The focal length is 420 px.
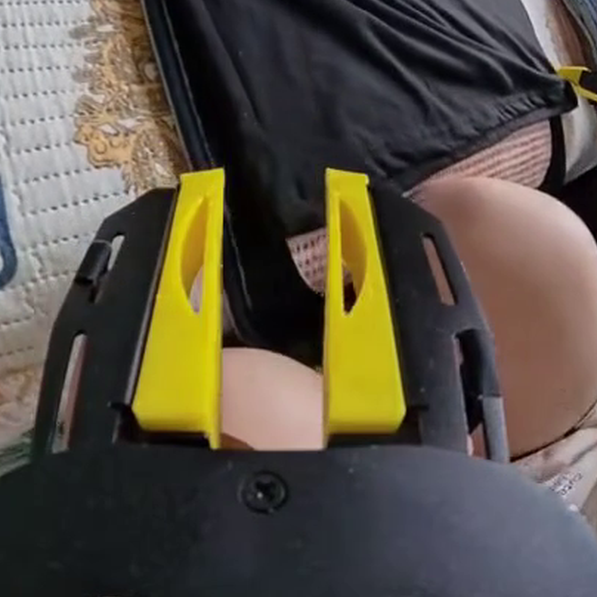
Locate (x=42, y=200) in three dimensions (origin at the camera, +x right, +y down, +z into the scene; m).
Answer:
(-0.121, -0.040, 0.171)

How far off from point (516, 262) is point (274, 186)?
0.549ft

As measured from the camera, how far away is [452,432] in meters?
0.07

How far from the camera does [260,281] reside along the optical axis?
0.25 meters

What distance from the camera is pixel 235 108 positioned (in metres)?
0.22

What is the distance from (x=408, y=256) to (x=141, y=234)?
6.2 cm

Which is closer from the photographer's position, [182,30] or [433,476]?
[433,476]

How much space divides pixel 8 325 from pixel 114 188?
85 mm

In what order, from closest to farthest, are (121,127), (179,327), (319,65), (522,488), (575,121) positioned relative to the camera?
(522,488), (179,327), (121,127), (319,65), (575,121)

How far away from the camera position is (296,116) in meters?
0.24

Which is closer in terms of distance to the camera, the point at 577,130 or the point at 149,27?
the point at 149,27

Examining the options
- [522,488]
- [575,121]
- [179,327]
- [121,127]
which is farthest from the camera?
[575,121]

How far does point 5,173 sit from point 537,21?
0.79 metres

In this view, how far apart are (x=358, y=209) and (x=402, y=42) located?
0.28 meters

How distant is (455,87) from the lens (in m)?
0.34

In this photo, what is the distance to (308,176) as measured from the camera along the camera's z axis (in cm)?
24.9

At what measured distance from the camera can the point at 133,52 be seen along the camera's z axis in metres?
0.20

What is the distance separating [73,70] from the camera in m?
0.18

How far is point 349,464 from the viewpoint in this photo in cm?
5.9

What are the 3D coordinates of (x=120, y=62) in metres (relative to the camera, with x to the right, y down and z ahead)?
(-0.101, -0.127, 0.192)

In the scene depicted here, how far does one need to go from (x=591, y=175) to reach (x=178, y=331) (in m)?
1.26

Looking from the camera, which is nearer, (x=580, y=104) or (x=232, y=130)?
(x=232, y=130)

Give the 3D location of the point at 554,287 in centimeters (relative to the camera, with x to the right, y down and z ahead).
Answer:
(17.2, 0.3, 25.7)
